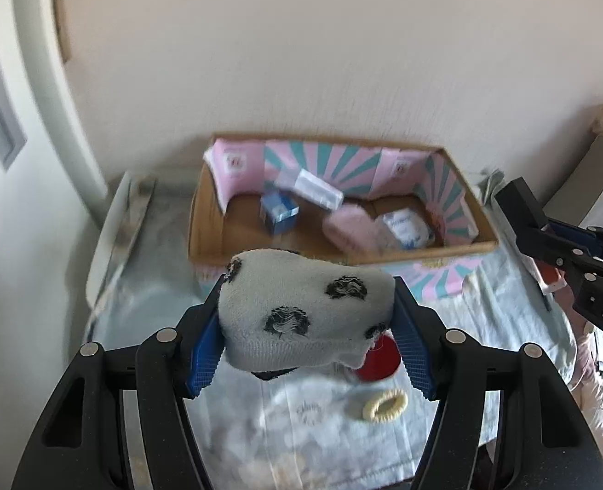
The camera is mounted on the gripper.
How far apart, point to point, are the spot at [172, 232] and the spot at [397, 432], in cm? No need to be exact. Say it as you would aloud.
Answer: forty centimetres
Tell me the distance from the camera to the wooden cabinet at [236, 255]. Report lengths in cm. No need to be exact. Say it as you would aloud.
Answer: wooden cabinet not found
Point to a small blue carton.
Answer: [278, 211]
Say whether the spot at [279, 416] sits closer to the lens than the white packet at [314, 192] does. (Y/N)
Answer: Y
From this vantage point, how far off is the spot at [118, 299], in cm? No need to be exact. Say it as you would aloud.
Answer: thirty-two centimetres
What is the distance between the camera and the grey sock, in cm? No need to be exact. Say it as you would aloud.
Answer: ten centimetres
